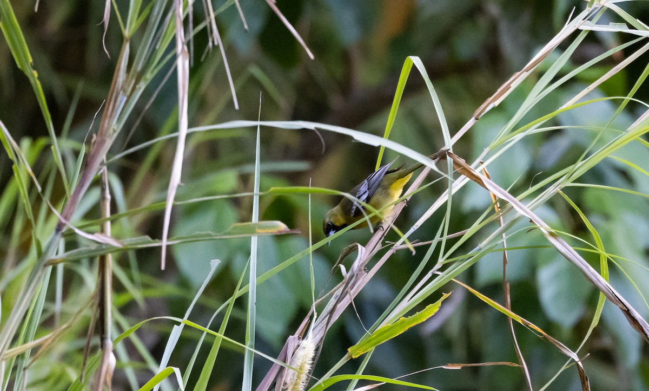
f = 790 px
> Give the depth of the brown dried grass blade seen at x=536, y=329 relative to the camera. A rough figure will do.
91 cm
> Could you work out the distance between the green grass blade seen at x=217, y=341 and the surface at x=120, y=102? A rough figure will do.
28 cm
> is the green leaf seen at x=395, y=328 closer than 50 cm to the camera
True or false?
false
